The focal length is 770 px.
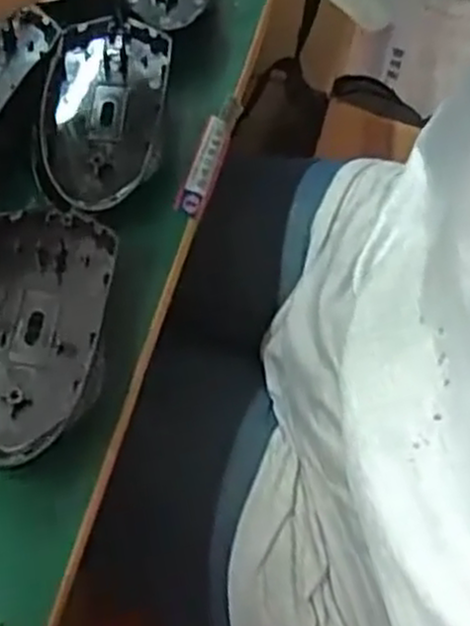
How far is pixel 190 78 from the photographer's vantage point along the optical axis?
42.0cm

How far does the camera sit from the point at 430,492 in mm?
336

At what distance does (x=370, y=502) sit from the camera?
34.5 centimetres

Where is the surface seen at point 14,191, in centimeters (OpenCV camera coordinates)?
(-11.2, -6.3, 38.0)

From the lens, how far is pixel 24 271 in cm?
35.1

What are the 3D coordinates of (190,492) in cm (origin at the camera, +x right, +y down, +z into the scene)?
(-3.3, 12.3, 57.6)

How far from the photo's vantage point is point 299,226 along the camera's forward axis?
21.28 inches

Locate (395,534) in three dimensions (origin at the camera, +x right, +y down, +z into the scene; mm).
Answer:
(63, 85, 329)

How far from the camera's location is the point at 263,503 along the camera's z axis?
46.8 centimetres

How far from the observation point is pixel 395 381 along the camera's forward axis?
15.15 inches

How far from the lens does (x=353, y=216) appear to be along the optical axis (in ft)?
1.70

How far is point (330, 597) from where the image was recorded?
45.6cm
